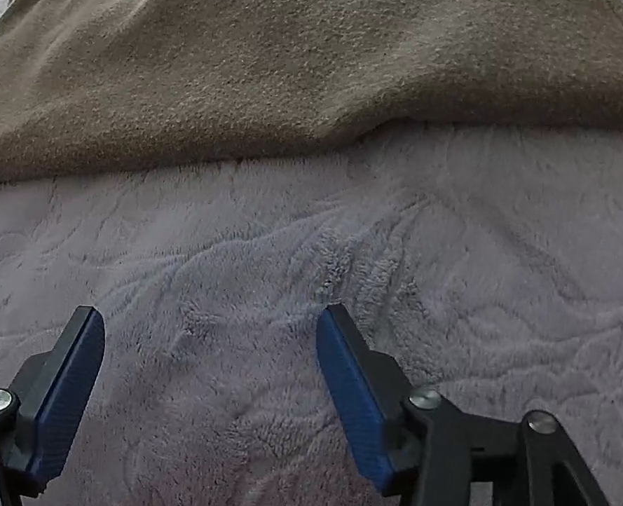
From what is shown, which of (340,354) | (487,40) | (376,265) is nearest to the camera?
(340,354)

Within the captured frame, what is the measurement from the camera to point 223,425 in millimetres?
115

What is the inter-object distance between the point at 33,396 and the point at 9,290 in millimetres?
110

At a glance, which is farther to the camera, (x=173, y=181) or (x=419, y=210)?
(x=173, y=181)

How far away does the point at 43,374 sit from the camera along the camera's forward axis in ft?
0.254

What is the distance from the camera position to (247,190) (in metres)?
0.146

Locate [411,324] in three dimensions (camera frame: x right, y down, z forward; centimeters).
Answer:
(2.9, 2.0, 11.9)

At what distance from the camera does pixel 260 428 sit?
11.4 centimetres

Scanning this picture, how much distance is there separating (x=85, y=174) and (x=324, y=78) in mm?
111

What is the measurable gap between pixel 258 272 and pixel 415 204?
0.172 feet

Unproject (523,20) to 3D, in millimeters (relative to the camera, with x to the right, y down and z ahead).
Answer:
(97, -92, 149)

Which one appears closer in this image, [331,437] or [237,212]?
[331,437]

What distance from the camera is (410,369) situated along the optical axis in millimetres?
118

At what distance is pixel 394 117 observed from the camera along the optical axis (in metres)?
0.145

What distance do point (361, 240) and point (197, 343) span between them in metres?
0.058

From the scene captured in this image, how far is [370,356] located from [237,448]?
0.162 ft

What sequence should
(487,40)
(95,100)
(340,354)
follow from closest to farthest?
(340,354) < (487,40) < (95,100)

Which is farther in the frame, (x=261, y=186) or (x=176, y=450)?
(x=261, y=186)

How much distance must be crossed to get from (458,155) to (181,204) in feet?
0.321

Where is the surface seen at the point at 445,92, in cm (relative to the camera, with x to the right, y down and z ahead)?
(5.0, -5.4, 14.0)

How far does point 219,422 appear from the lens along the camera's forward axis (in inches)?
4.55

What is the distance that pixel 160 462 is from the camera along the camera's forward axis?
0.371 ft

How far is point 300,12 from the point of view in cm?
17.8
